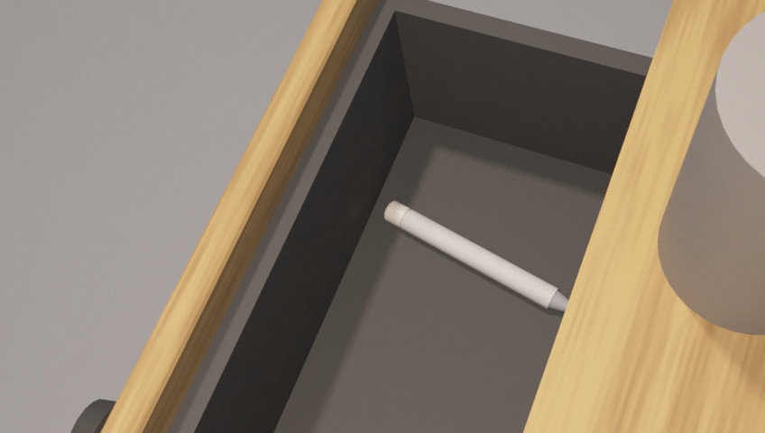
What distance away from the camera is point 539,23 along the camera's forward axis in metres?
0.729

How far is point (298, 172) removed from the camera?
320 mm

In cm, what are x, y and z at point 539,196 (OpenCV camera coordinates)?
(6.7, -0.9, 39.0)

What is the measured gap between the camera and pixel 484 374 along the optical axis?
36.1 cm

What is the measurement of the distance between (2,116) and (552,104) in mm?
555

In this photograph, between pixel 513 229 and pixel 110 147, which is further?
pixel 110 147

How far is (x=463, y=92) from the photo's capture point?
0.377 metres

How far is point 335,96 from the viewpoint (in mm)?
331

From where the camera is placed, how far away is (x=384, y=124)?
0.375 metres

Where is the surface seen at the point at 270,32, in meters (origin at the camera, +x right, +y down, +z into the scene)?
(-0.093, -0.153, 0.759)

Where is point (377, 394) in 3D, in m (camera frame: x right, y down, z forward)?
(-0.002, 0.071, 0.364)

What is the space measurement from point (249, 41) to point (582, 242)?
0.453 metres

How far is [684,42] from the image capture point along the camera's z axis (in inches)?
11.01

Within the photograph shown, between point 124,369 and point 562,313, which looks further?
point 124,369

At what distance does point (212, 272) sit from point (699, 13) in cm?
17.2

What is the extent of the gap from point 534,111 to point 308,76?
0.103 m

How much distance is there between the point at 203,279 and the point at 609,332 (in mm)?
125

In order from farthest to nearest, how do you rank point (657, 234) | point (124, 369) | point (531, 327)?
point (124, 369) > point (531, 327) > point (657, 234)

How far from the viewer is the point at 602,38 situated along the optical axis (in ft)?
2.350

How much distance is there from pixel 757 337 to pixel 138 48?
2.083 feet

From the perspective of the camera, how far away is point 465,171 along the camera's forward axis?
1.310 ft

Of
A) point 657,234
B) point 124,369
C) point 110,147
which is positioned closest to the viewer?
point 657,234
